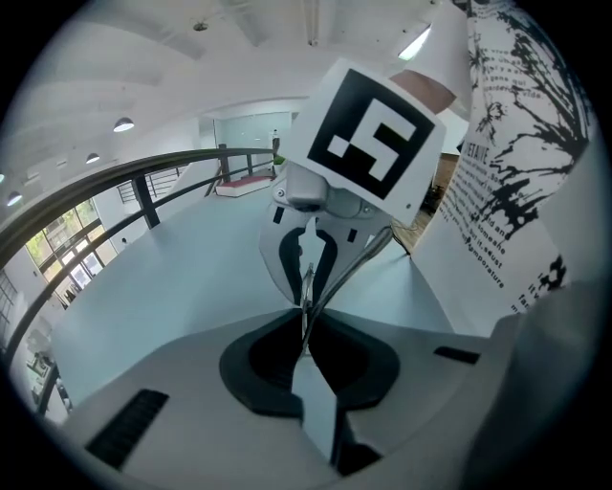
Estimate the camera's range to the spot at (407, 136).
2.7 inches

Okay, the spot at (323, 124) versus the spot at (283, 126): which one's closer to the camera?
The spot at (323, 124)

Next: the spot at (219, 212) or the spot at (248, 229), which is closer to the camera?
The spot at (248, 229)

So how far away from us is the spot at (214, 137) in this picture?
155.3 inches

